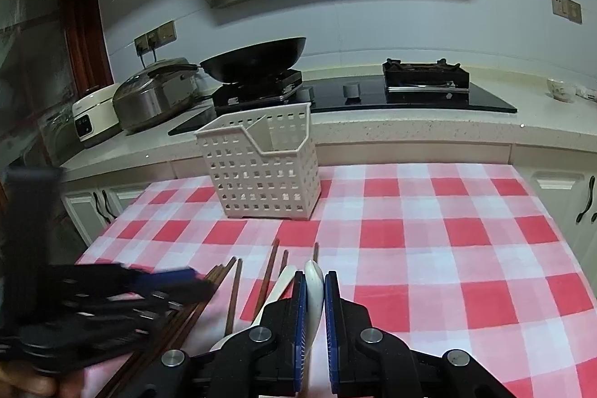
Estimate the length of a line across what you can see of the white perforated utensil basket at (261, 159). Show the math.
Real span ≈ 16.5 cm
Edges: (252, 109), (266, 217)
Span in pixels = √((266 - 252)² + (217 - 109)²) = 109 px
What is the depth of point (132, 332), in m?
0.113
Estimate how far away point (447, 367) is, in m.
0.063
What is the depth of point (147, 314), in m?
0.133
